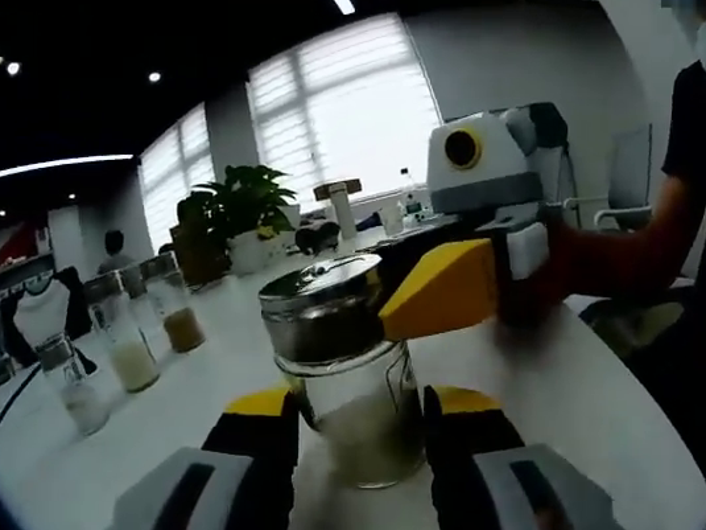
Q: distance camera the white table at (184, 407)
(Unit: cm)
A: 16.9 cm
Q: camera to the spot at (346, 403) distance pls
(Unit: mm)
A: 82 mm
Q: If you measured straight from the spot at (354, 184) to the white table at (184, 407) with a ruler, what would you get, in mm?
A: 1787 mm
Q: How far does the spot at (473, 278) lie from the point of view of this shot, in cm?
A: 8.4 cm
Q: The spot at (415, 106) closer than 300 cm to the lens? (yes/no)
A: Yes
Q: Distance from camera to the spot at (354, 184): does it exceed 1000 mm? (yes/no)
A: Yes
